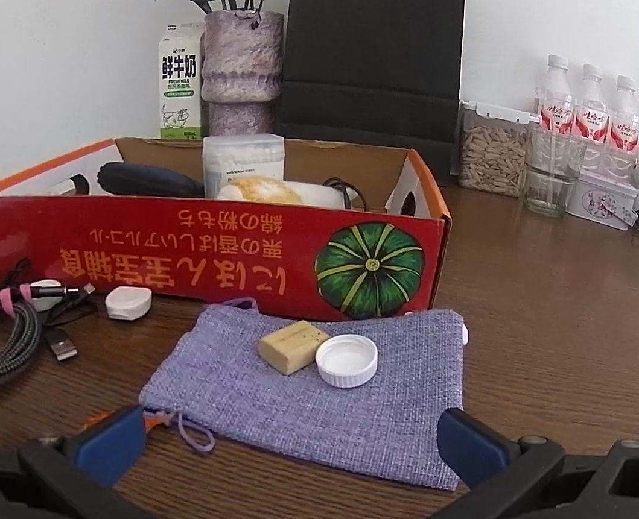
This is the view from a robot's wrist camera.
> Tell me by how much the point at [582, 267] is farther from the camera than the point at [629, 325]. Measure in centimeters. Round it. Digits only.
10
> What depth would a depth sensor at the camera report for the point at [177, 149] in centimeters? Round it. Digits only.
47
> what is distance of the point at [539, 140] to the camera
Measure in centimeters. Round it. Digits only.
55
> How far off is the point at [519, 0] from the point at [539, 140] in centimeters? Round it. Digits only.
26
> The point at [519, 0] — depth in centimeters? Round it. Digits only.
59
